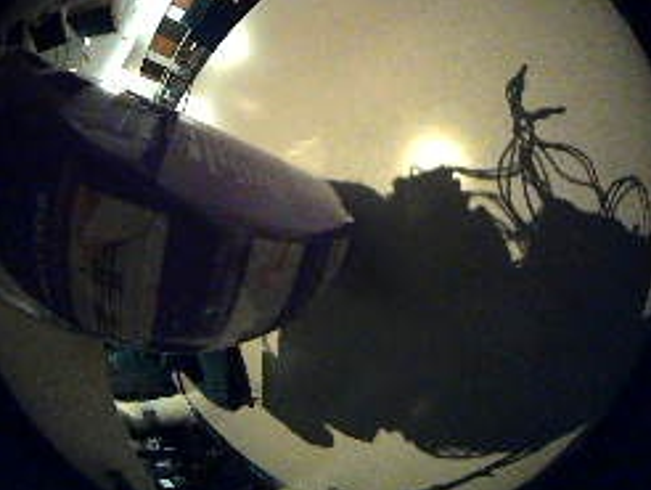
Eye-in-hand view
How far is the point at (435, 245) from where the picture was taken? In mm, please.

87 millimeters

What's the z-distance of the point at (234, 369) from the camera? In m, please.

0.165 meters

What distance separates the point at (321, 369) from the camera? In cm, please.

12.1 centimeters

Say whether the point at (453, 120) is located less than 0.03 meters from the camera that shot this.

No

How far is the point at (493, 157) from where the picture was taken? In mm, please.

65 millimeters

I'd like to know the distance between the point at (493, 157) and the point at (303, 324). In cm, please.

14.0 centimeters

